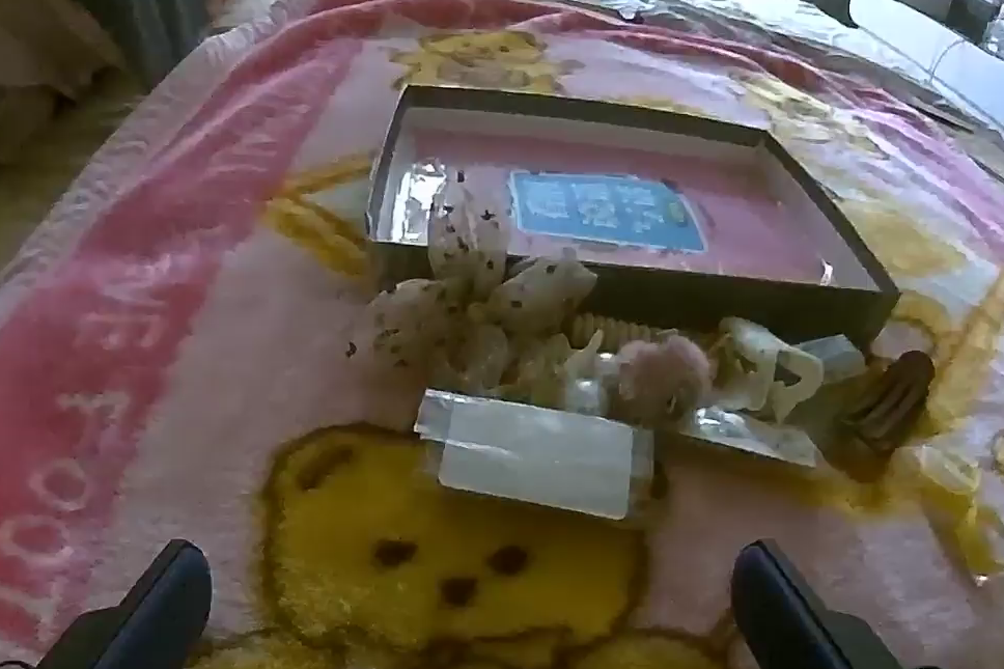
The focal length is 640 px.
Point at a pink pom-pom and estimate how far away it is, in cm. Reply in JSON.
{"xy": [661, 381], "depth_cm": 24.3}
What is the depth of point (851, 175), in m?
0.52
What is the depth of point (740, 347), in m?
0.27
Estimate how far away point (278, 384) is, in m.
0.27
